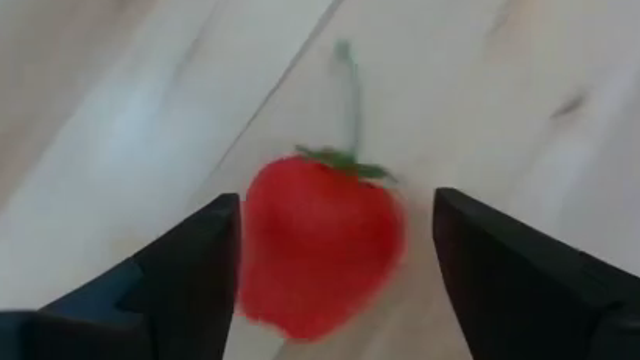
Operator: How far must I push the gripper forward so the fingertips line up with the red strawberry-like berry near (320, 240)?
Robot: 0.014 m
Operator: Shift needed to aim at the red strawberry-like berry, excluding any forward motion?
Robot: 0.002 m to the left, then 0.016 m down
